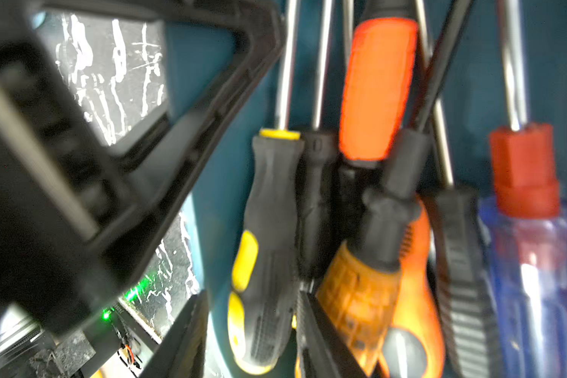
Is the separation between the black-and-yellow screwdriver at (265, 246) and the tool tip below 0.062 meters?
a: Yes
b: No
a
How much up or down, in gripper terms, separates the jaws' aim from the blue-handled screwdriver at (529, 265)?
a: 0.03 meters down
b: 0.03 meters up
b
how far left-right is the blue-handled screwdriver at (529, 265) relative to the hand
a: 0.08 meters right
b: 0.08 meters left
a
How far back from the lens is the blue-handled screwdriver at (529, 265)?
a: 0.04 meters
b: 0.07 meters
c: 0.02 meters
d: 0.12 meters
b
